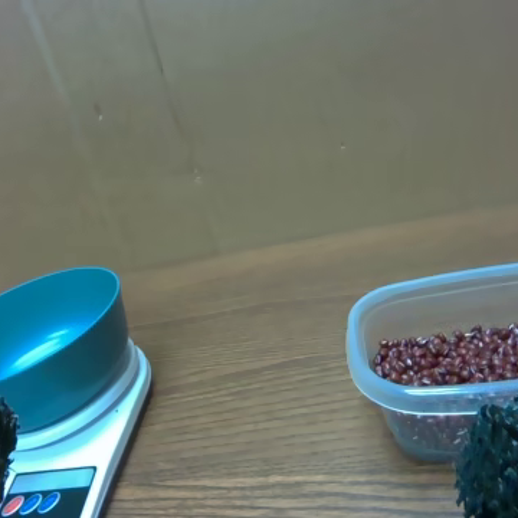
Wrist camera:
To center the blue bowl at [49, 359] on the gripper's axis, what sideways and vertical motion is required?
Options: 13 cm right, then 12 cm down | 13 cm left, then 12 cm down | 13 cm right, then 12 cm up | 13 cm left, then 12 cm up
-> 13 cm left, then 12 cm down
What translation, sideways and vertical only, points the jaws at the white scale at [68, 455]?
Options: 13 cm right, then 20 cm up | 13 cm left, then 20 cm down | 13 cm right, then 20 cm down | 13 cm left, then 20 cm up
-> 13 cm left, then 20 cm down
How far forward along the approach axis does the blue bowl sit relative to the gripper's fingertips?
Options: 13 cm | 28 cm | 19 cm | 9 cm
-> 19 cm
